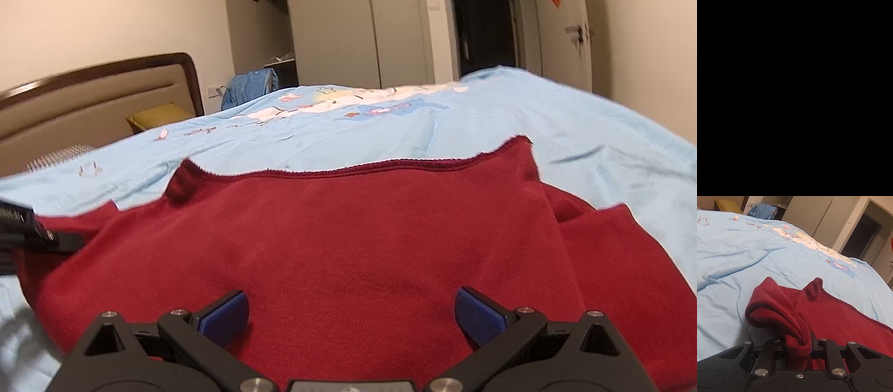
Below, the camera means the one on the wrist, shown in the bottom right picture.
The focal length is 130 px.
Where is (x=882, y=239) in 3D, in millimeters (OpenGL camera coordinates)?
(2734, 1802, -3255)

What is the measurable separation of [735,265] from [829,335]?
0.25 m

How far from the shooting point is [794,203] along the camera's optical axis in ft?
8.26

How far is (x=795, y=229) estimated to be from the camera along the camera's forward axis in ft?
5.01

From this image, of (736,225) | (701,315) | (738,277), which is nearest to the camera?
(701,315)

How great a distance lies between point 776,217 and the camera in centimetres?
282.5

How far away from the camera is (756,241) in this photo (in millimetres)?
505

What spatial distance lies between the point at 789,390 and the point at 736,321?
0.15 meters

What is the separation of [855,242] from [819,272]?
14.173ft

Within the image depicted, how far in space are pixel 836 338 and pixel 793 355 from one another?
118 millimetres

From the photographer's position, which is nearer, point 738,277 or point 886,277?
point 738,277

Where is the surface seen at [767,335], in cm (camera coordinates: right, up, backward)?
(-3.8, -5.7, -17.4)

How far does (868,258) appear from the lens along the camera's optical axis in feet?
12.13

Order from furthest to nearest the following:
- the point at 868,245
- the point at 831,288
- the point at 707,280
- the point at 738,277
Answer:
the point at 868,245 → the point at 831,288 → the point at 738,277 → the point at 707,280

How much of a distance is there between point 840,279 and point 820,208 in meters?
2.65

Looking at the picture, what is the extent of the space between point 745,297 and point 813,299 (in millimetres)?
157

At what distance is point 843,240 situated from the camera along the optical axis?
263.2cm

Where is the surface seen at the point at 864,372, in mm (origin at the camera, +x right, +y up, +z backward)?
(37, -42, -55)

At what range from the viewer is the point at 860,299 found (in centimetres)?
47.1

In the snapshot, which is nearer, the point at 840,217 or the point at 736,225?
the point at 736,225

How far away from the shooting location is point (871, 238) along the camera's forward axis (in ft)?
12.02

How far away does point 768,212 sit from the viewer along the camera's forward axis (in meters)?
2.25

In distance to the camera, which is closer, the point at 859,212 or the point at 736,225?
the point at 736,225
